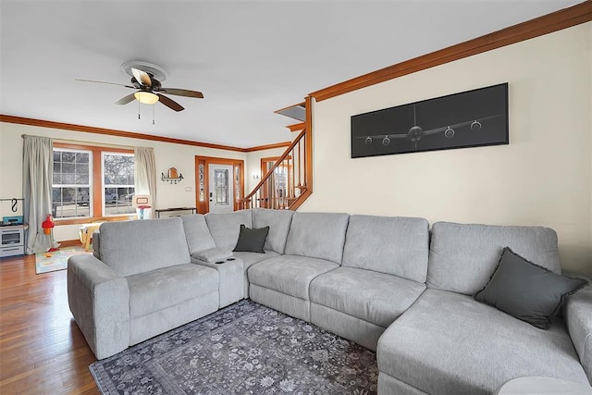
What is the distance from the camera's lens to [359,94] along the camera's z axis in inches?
130

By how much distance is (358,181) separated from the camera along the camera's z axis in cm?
334

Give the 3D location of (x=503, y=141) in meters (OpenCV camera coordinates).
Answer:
(1.80, -0.49, 2.32)

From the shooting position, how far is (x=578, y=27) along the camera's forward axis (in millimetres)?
2039

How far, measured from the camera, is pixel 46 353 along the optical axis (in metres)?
2.03

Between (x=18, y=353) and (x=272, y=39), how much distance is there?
3220 mm

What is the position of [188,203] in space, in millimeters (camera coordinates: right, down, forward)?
(-3056, 157, 7625)

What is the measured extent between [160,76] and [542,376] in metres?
3.89

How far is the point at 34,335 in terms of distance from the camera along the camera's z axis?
89.7 inches

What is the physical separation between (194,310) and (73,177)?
17.3ft

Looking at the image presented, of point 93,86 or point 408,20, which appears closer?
point 408,20

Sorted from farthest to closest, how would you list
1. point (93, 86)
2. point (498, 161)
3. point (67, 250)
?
point (67, 250)
point (93, 86)
point (498, 161)

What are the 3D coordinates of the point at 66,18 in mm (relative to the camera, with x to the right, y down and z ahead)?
(-1775, -1386, 2076)

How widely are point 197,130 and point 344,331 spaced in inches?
215

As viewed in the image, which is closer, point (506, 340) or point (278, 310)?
point (506, 340)

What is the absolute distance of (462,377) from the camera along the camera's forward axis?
1.19m

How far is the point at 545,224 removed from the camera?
220 cm

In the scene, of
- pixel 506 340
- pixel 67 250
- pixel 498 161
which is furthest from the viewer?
pixel 67 250

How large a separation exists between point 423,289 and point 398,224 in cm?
63

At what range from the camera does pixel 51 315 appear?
263cm

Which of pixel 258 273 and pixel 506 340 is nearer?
pixel 506 340

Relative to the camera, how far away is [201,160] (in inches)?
312

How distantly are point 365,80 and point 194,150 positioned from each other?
5.84 meters
